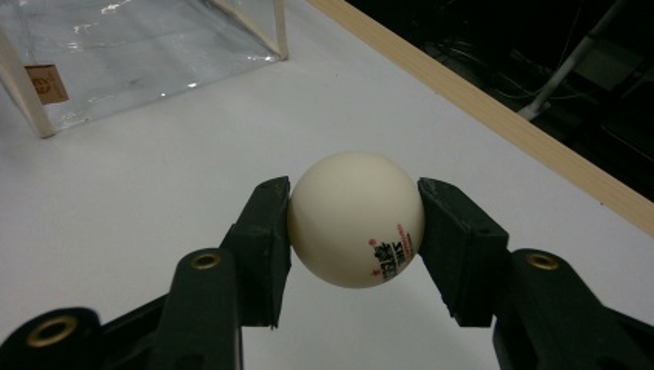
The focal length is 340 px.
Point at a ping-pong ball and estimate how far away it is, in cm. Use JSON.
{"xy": [357, 219], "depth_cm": 8.0}
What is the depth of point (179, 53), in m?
0.368
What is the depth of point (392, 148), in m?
0.323
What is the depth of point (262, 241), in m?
0.071
